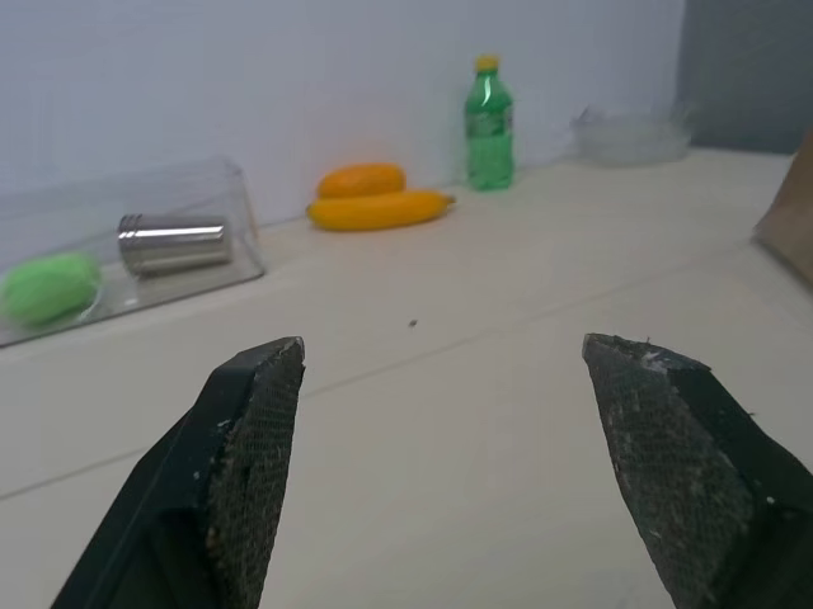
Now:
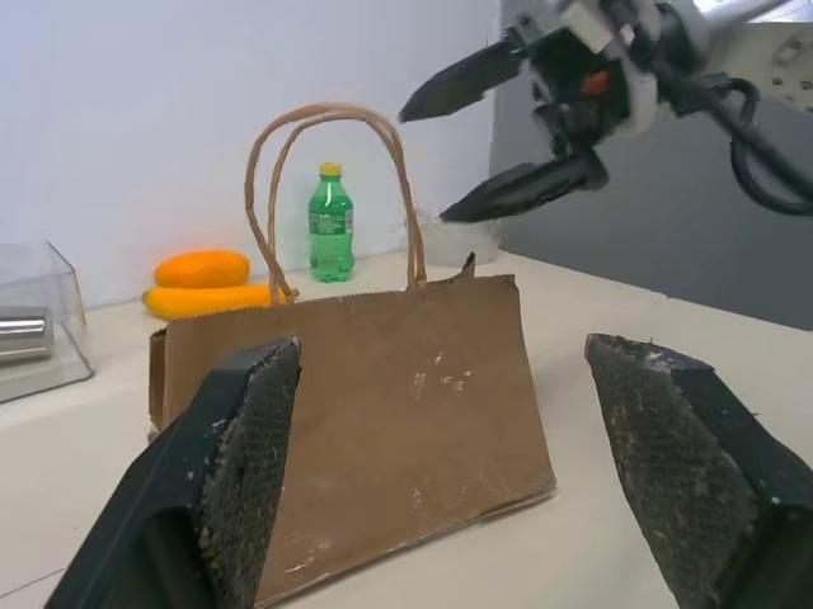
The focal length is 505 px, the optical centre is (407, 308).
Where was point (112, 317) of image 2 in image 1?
[282, 230]
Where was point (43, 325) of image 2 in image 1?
[222, 232]
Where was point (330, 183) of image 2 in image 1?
[487, 79]
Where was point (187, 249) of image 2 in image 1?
[346, 163]
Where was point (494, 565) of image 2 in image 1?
hidden
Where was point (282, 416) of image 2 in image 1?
on the gripper
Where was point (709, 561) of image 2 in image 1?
on the gripper
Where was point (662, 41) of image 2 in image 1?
out of view
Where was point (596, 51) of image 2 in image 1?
out of view
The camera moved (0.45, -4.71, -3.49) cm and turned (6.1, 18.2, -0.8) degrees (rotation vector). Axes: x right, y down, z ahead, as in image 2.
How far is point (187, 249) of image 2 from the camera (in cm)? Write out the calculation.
In image 1: (346, 163)
Lens distortion: small
Without the rotation = (346, 163) rotated by (-6.1, -18.2, 0.8) degrees = (176, 207)
Parallax in y = 207 - 249 = -42 px
Pixels from centre = 207 - 308 = -101 px
Depth = (focal length × move down - pixels from centre × move ahead) / parallax = (505 × (-4.71) - (-101) × (-3.49)) / (-42) = (-2378.55 - 352.49) / (-42) = -2731.04 / (-42) = 65.0 cm
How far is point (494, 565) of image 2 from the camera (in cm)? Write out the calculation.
In image 1: hidden, so can't triangulate
Depth by eye ≈ 25.5 cm
